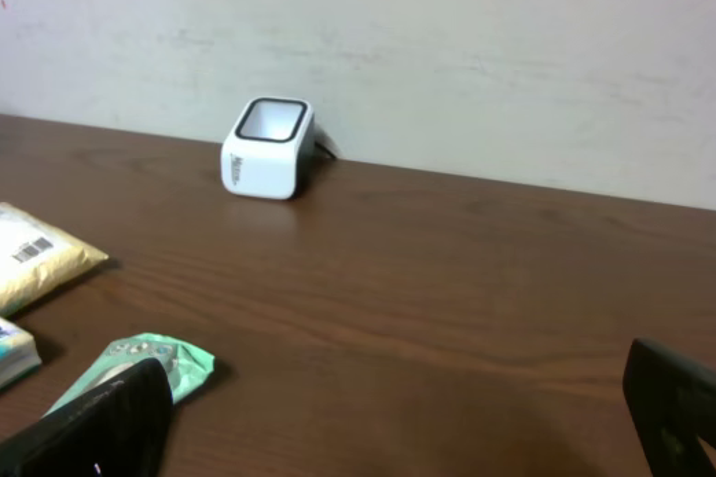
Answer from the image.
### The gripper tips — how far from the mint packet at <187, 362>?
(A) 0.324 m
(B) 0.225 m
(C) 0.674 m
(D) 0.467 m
B

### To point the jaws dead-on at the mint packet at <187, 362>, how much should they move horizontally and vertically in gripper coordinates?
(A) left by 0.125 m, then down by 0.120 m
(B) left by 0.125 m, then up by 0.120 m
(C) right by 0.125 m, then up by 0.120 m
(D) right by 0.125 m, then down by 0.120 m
A

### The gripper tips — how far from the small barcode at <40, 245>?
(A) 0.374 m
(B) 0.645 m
A

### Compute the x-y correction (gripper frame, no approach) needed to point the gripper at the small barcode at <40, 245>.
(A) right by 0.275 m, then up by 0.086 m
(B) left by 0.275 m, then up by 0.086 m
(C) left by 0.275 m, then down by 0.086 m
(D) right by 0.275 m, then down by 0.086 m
C

